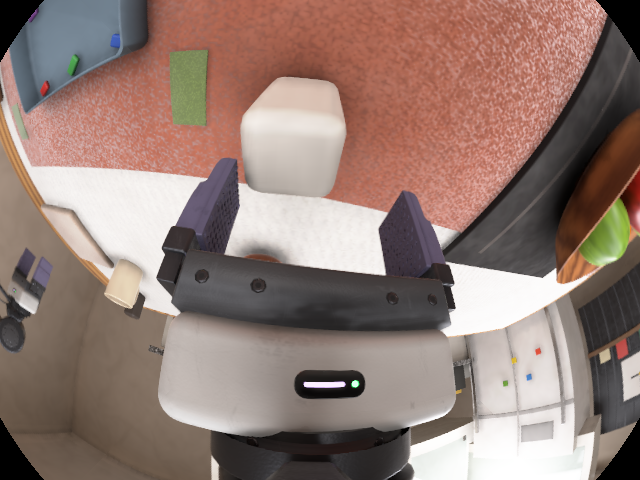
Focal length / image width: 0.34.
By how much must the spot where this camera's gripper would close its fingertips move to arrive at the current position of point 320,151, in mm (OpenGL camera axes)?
(2, 13, 37)

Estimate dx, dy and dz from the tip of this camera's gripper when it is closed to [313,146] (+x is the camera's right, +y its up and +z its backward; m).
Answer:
(-0.001, 0.015, 0.039)

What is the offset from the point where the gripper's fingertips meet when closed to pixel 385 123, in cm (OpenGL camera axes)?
(5.7, 7.2, -3.3)

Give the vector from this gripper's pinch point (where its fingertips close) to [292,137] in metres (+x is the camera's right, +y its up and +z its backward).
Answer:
(-0.010, 0.018, 0.042)

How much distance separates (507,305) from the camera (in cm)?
63.5

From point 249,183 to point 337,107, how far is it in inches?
2.33

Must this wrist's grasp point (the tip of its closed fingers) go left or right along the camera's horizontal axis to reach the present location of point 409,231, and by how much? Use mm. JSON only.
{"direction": "right", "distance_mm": 49}

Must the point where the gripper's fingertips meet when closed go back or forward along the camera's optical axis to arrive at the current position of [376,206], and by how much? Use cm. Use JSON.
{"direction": "forward", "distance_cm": 11.3}

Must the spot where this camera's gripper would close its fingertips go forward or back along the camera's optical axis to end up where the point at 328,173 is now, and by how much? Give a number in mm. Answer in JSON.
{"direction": "back", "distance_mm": 26}

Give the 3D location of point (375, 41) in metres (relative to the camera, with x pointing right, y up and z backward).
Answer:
(0.039, 0.140, -0.107)

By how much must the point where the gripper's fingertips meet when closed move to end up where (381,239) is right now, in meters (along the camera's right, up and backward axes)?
(0.043, -0.025, -0.014)

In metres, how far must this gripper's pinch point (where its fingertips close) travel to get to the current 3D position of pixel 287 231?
0.17

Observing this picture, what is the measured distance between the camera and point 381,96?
14.3 cm

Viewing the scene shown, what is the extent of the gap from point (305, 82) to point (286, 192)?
0.255ft

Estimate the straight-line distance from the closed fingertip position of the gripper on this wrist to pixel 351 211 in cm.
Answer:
13.4

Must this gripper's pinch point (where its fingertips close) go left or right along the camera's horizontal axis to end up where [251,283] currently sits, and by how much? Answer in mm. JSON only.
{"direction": "left", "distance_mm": 18}

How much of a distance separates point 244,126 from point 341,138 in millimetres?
43

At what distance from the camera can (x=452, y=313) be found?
0.62m

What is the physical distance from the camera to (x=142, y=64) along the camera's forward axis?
0.10m

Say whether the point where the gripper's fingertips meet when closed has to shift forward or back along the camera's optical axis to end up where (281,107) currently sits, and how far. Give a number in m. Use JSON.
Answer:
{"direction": "back", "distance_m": 0.045}
